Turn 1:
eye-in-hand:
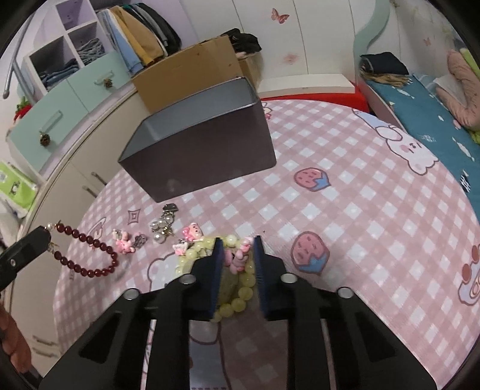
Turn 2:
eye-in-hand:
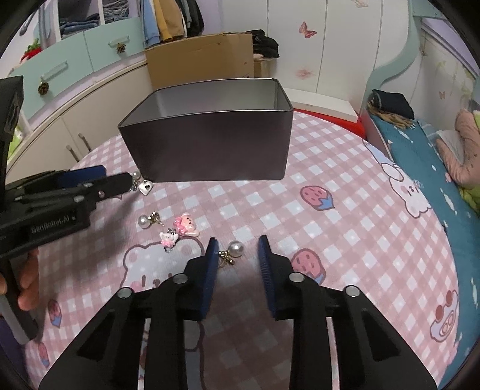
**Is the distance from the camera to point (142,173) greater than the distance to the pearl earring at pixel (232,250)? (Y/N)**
Y

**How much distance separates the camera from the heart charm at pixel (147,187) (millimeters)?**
171

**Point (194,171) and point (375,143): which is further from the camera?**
point (375,143)

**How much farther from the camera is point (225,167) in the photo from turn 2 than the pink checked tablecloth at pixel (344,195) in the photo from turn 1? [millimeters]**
26

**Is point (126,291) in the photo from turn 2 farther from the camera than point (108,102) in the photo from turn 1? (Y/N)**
N

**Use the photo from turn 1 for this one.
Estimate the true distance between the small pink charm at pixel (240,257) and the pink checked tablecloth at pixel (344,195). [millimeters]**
96

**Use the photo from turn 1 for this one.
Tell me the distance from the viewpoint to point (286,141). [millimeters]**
191

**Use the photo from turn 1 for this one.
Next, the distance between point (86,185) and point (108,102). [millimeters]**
469

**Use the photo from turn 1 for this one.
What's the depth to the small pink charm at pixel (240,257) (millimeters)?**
120

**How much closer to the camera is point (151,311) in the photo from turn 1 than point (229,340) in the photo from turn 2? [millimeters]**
28

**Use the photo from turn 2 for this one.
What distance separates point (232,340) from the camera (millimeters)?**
88

